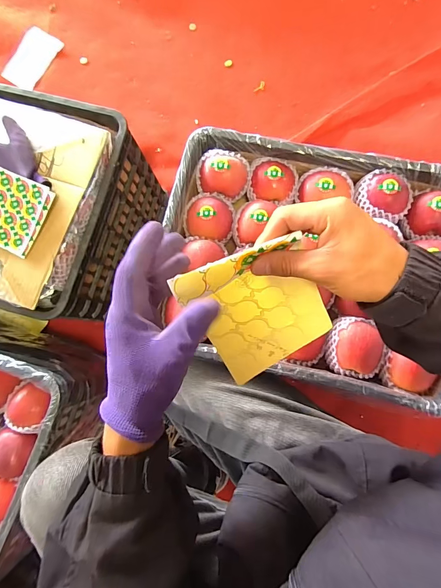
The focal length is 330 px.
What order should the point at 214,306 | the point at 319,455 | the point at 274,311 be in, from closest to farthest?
the point at 214,306, the point at 274,311, the point at 319,455

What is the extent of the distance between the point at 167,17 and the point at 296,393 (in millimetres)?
1073

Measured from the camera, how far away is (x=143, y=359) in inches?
10.23

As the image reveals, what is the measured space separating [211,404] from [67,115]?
567mm

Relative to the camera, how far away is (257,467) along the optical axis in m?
0.391

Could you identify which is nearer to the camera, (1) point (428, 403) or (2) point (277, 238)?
(2) point (277, 238)

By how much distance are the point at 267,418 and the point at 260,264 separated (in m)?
0.280

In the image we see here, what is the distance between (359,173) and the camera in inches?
21.47

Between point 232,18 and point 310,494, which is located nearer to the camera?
point 310,494

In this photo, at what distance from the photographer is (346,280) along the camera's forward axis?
0.821ft

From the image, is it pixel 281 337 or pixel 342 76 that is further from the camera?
pixel 342 76

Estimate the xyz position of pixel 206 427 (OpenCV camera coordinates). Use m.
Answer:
(-0.018, 0.201, 0.491)

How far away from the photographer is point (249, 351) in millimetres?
332

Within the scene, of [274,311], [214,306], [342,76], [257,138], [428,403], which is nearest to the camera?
[214,306]

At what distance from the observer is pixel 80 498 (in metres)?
0.276

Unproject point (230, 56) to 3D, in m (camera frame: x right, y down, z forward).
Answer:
(0.031, -0.656, 0.906)

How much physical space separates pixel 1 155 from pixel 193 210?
327mm

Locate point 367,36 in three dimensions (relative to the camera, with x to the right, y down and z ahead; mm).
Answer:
(404, -697, 874)

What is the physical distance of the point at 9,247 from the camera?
0.556 meters

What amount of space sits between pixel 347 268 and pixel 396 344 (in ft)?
0.363

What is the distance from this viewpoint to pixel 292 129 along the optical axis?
2.847ft

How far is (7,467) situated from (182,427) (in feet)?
0.959

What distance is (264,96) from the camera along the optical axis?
88.3 centimetres
